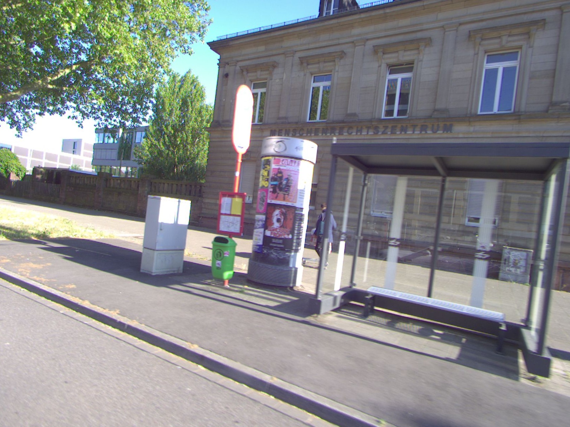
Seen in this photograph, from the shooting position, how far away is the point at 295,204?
673cm

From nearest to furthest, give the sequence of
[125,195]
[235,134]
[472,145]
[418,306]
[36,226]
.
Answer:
[472,145], [418,306], [235,134], [36,226], [125,195]

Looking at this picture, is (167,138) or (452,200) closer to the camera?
(452,200)

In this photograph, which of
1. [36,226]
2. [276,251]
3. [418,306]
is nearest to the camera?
[418,306]

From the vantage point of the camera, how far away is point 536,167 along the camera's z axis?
5.10 metres

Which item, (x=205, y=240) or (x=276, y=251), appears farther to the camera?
(x=205, y=240)

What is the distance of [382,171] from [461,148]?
80.6 inches

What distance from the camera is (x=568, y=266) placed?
439 inches

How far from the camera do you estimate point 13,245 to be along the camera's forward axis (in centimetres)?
804

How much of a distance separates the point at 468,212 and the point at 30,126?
103 ft

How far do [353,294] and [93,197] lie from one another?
925 inches

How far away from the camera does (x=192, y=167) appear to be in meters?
36.5

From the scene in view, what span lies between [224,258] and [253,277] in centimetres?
92

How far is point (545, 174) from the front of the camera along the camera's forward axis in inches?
203

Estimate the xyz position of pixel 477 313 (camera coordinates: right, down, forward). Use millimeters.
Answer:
(2591, 1307, 4821)

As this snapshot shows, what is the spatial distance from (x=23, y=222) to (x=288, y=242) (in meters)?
10.7

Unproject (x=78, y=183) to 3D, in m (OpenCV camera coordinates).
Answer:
(-15.38, -2.18, 25.67)

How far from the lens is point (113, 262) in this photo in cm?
751

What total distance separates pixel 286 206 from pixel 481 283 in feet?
11.1

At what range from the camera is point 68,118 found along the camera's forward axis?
76.1ft

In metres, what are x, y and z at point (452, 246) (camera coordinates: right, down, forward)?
(6.00, 1.14, 12.84)

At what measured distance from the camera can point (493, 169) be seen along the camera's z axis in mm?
5346
